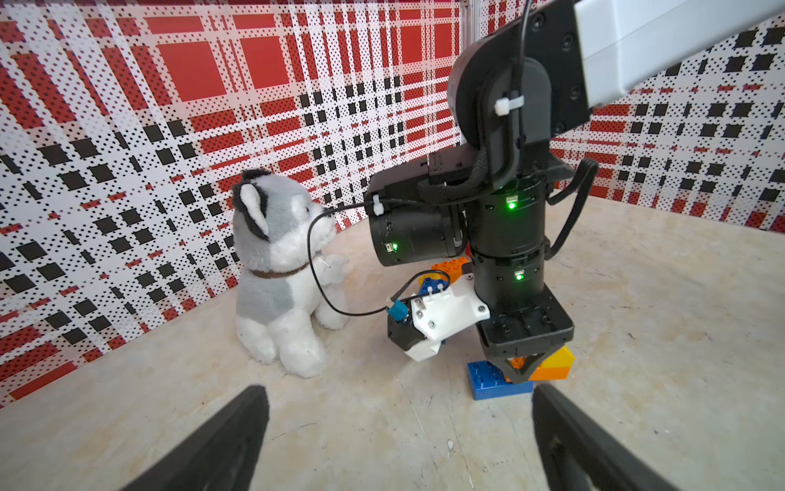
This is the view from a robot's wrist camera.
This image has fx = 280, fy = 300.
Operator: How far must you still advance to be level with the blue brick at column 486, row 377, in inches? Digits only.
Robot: 5.7
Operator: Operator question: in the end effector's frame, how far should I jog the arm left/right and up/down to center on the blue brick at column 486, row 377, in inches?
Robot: 3.9 to the right, then 6.8 down
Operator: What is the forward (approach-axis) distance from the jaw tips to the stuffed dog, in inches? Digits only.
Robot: 8.1
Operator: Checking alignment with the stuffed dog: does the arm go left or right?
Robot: left
